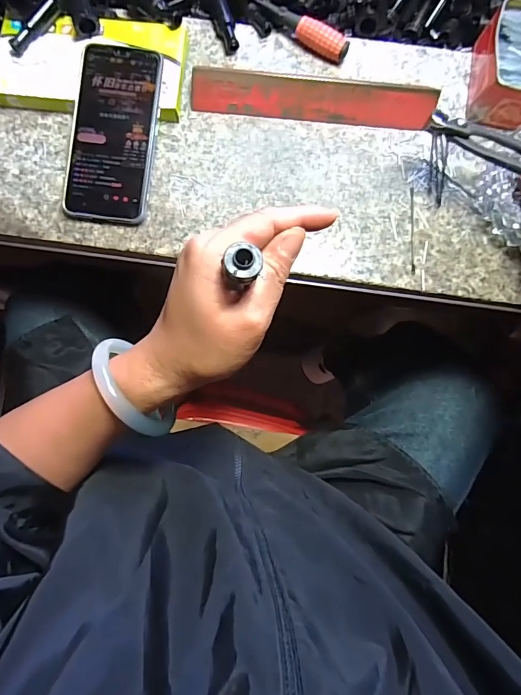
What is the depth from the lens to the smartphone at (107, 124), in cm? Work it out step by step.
Opposite edges: (125, 46), (102, 222)
Actual span parallel to the image plane ≈ 16.1 cm
Apparent span = √((125 - 102)² + (222 - 46)²) = 177 px
Focal length ≈ 410 px
Depth = focal length · actual span / apparent span = 410 · 16.1 / 177 = 37.3 cm
